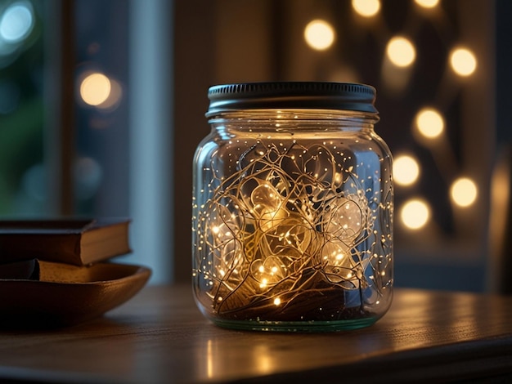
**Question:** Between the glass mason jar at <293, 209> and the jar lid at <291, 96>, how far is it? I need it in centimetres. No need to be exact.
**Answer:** Approx. 6 centimeters.

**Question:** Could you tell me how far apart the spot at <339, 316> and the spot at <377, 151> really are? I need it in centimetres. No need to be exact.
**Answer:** Approx. 10 centimeters.

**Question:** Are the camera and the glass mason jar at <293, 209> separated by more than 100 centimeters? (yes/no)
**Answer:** No.

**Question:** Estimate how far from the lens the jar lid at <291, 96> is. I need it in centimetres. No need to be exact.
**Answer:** Approx. 64 centimeters.

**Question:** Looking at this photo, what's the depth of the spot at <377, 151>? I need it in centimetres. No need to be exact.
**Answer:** Approx. 68 centimeters.

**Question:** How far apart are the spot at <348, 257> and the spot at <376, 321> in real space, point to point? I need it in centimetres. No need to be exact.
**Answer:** Approx. 6 centimeters.

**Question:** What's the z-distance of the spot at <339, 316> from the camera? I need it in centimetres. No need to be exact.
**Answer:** Approx. 65 centimeters.

